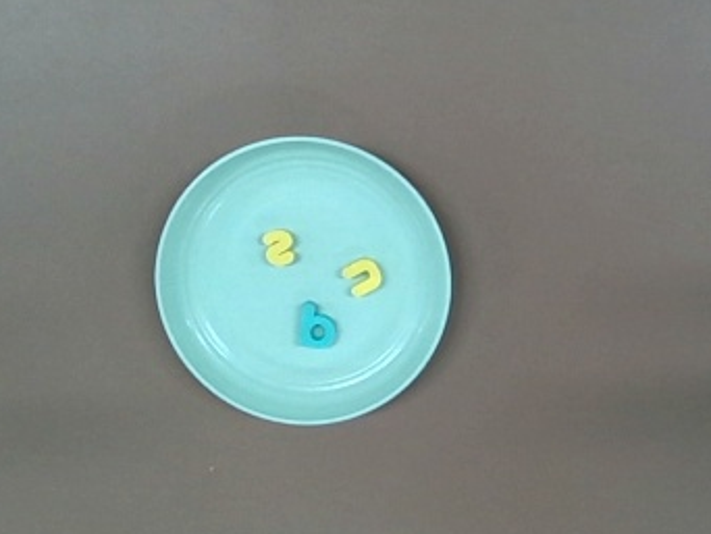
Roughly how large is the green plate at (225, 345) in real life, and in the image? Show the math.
True size ≈ 20.0 cm
Edge pixels: (154, 281), (452, 281)
Size in pixels = 452 − 154 = 298 px
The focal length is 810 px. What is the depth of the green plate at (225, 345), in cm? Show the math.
Depth = focal length × true size / size in pixels = 810 × 20.0 / 298 = 54.4 cm
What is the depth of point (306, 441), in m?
0.592
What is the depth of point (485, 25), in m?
0.528
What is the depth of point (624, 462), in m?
0.592
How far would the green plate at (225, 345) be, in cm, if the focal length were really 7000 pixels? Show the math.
Depth = focal length × true size / size in pixels = 7000 × 20.0 / 298 = 469.8 cm
